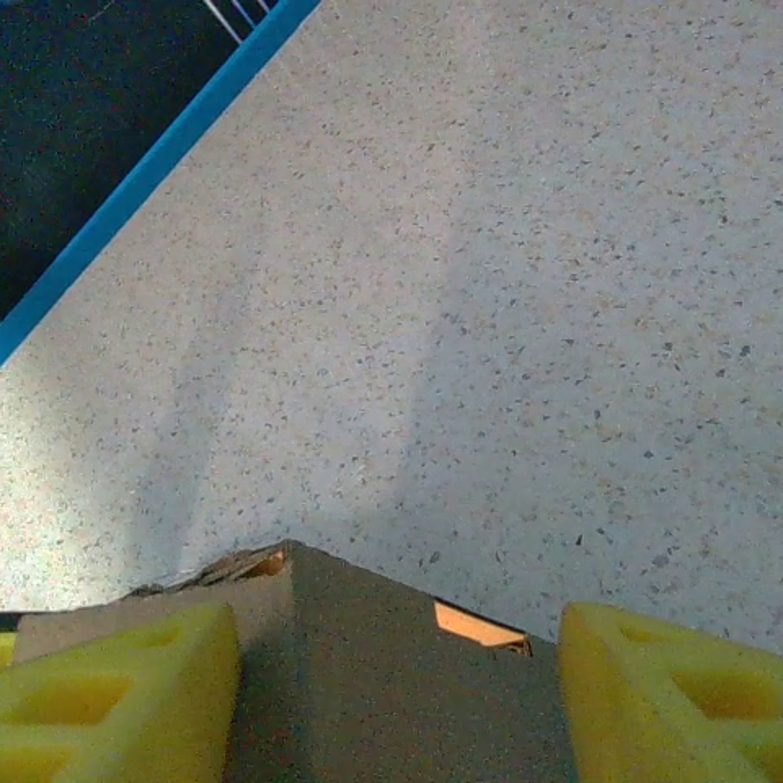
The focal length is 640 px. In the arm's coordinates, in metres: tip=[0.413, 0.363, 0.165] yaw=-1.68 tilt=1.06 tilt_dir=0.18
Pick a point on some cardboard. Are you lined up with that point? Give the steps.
Cardboard: at (358, 692)
Going straight down, the gripper lands at: (480, 663)
Offset right in the picture ~ -0.008 m
Offset up in the picture ~ -0.007 m
Picture right, in the arm's axes = (cos(yaw), sin(yaw)) = (cos(-1.68), sin(-1.68)) = (-0.109, -0.994)
Picture up, in the arm's axes = (-sin(yaw), cos(yaw)) = (0.994, -0.109)
Move = offset right * picture right + offset up * picture up = -0.008 * (-0.109, -0.994) + (-0.007) * (0.994, -0.109) = (-0.006, 0.009) m
New position = tip + move = (0.413, 0.363) + (-0.006, 0.009) = (0.407, 0.372) m
Length of the move = sqrt((-0.006)**2 + 0.009**2) = 0.011 m
Lined up (within 0.02 m)? 0.011 < 0.02, so yes
